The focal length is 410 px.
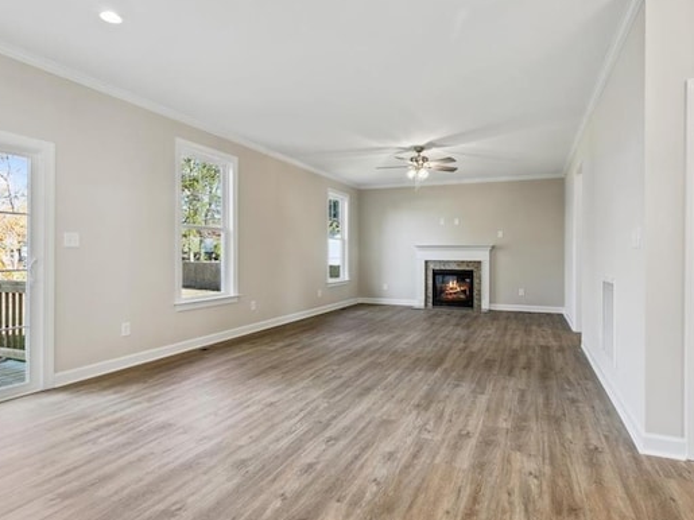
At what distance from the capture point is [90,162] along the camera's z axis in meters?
3.85

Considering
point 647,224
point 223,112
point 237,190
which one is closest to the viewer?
point 647,224

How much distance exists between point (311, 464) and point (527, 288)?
6664 millimetres

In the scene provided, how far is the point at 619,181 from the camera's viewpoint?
2871 mm

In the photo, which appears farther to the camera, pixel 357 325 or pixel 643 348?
pixel 357 325

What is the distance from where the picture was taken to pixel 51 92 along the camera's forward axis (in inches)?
140

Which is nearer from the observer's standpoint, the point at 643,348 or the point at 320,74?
the point at 643,348

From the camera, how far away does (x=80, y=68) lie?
11.7 ft

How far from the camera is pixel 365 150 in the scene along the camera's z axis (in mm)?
6020

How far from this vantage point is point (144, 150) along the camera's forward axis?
4349 millimetres

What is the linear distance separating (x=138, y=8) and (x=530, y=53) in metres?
2.73

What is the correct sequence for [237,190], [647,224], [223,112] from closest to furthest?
[647,224]
[223,112]
[237,190]

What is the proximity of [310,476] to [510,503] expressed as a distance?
0.96m

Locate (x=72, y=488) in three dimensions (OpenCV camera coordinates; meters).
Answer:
(-1.30, 1.08, 2.04)

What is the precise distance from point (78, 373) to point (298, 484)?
2717mm

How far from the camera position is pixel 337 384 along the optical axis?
3587mm

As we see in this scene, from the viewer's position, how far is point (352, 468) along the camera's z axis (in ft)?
7.15

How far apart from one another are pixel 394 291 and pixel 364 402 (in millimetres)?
5857

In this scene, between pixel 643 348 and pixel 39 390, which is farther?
pixel 39 390

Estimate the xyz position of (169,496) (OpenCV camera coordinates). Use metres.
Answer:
(-0.82, 1.09, 1.96)

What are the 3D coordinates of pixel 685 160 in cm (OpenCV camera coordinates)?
(184, -54, 214)

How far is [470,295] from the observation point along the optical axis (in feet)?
27.0

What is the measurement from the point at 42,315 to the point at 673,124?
15.1 feet
